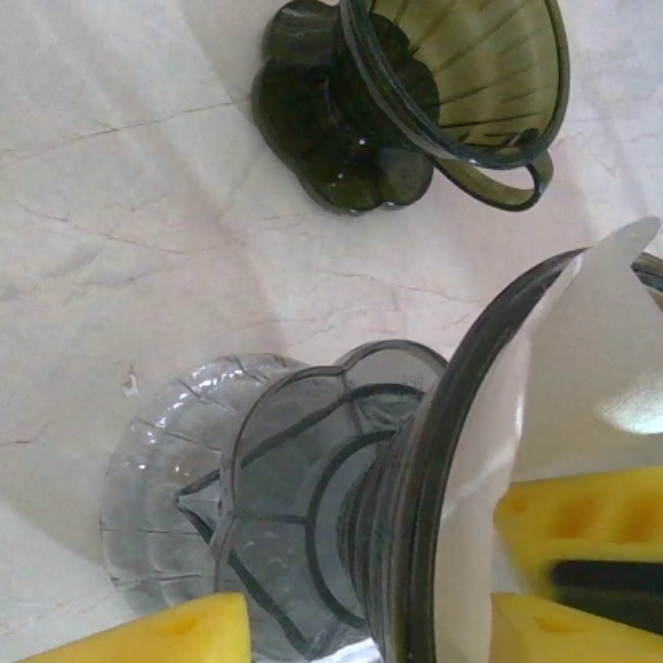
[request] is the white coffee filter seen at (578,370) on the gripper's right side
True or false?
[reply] true
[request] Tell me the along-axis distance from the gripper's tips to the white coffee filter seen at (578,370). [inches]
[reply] approx. 0.9 in
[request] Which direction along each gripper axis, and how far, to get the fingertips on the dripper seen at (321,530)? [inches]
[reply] left: 0.4 in, down: 0.9 in, forward: 2.0 in
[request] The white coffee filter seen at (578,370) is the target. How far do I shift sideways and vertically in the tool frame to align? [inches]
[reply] right: 1.3 in, up: 1.2 in
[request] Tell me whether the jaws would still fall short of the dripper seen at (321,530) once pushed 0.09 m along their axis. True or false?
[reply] false
